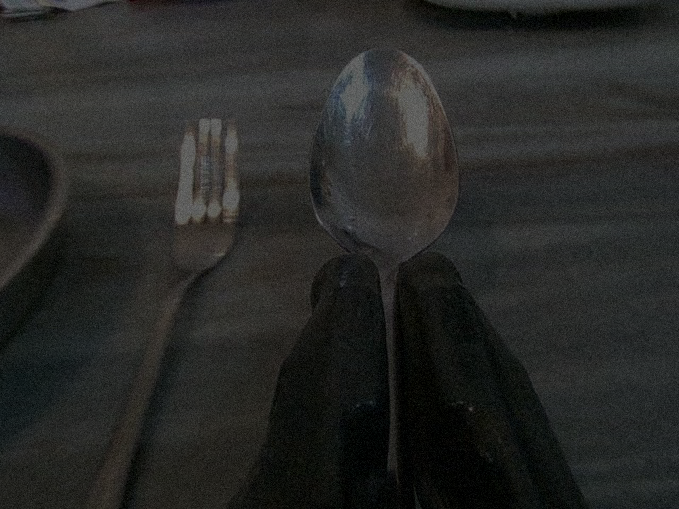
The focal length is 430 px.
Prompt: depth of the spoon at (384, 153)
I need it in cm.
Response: about 12.2 centimeters

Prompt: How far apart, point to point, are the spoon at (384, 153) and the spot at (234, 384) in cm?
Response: about 7.4 centimeters

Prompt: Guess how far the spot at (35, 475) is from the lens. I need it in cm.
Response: about 9.3 centimeters

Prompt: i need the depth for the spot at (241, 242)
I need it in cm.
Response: about 14.4 centimeters

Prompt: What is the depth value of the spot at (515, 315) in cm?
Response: about 11.8 centimeters

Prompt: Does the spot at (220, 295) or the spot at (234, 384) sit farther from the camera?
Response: the spot at (220, 295)

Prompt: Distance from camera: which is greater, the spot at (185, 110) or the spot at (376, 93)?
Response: the spot at (185, 110)

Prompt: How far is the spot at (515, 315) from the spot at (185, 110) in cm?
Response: about 18.4 centimeters

